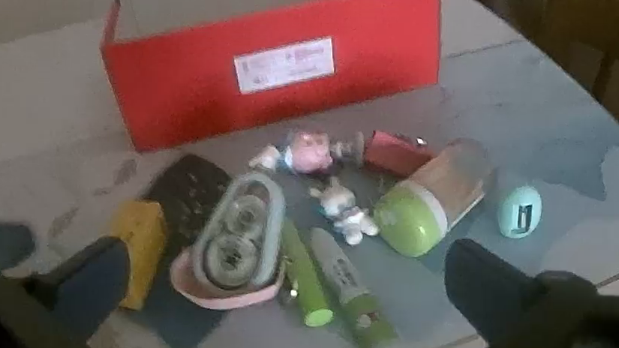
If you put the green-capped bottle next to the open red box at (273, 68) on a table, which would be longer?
The open red box.
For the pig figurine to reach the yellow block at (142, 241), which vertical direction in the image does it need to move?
Down.
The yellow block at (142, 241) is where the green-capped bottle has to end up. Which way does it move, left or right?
Left.
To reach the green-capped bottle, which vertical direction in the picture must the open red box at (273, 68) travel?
Down.
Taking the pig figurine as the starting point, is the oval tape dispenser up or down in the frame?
Down.
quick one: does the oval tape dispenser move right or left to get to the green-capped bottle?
Right.
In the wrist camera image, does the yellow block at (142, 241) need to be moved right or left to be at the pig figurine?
Right.
